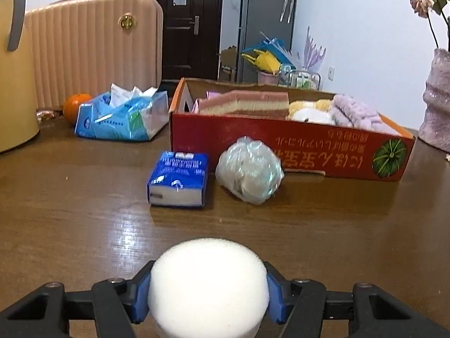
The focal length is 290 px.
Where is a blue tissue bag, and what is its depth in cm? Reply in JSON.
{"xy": [123, 117], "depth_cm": 39.9}
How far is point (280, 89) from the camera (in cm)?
50.3
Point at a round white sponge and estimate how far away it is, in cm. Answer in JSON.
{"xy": [208, 287], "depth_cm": 11.2}
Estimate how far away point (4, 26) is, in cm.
28.4
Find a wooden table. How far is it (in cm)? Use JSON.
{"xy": [58, 233], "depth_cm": 23.4}
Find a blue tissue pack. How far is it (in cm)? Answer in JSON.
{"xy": [179, 179], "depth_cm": 27.0}
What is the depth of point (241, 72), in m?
2.93
